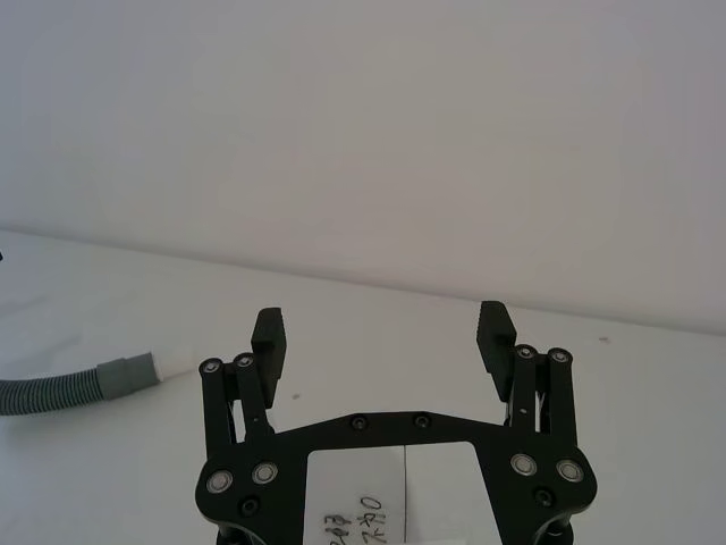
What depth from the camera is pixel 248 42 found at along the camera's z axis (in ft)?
1.462

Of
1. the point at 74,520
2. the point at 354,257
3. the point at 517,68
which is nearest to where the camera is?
the point at 74,520

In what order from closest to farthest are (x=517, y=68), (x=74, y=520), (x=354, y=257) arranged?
(x=74, y=520)
(x=517, y=68)
(x=354, y=257)

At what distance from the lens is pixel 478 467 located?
0.374 ft

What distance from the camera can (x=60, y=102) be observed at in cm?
53.1

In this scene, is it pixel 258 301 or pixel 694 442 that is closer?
pixel 694 442

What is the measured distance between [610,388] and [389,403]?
20.3cm

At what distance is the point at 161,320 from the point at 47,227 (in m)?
0.327

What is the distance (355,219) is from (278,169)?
10.6 centimetres

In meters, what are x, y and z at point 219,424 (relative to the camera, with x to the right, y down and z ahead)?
(-0.041, 0.044, 0.129)

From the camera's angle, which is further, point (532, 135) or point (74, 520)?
point (532, 135)

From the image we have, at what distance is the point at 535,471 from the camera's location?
109 millimetres

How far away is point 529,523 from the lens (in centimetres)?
10.0

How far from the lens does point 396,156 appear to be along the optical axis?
1.564ft

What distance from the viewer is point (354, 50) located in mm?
429

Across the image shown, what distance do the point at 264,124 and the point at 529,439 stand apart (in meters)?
0.452

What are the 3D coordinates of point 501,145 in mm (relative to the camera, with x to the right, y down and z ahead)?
(143, -128, 448)

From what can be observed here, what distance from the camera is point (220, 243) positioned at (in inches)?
23.42

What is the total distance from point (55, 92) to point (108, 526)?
1.610 ft

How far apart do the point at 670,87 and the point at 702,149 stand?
6.9 cm

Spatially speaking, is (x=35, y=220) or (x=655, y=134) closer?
(x=655, y=134)

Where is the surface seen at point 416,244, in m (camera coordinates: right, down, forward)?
(0.067, -0.033, 0.530)

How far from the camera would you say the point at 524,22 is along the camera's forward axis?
38.7 cm
